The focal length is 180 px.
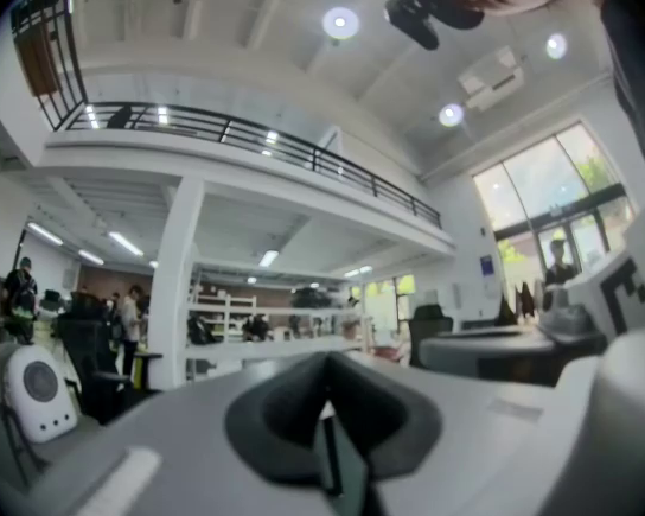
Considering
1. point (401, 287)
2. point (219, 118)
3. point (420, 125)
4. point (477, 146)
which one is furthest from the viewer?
point (401, 287)

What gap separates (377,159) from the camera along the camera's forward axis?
3843 millimetres

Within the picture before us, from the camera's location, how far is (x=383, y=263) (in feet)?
17.891

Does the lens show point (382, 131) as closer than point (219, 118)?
No

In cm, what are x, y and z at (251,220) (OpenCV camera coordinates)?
(-113.9, -61.8, 276.0)

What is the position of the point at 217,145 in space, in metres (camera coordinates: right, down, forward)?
(-1.096, -1.184, 1.550)

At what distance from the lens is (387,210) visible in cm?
263.9

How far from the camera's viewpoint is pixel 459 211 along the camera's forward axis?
4.021 m

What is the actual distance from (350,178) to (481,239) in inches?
139.99

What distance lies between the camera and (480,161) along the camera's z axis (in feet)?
11.633

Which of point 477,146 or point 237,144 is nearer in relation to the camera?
point 237,144

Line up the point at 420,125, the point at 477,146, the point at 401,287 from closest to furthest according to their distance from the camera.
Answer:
the point at 477,146
the point at 420,125
the point at 401,287

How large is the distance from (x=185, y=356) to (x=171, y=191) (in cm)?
175.9

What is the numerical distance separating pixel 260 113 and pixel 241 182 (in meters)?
3.213

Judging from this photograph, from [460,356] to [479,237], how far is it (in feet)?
16.685

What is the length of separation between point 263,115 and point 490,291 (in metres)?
6.619

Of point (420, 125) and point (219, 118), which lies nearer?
point (219, 118)

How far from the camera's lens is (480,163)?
355.4 cm

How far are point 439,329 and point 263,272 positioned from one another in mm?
1932

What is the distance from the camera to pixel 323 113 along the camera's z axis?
3.144 m

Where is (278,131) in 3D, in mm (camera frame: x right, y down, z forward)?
(-658, -1873, 2295)

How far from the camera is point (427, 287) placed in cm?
449.1

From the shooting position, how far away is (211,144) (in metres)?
1.519
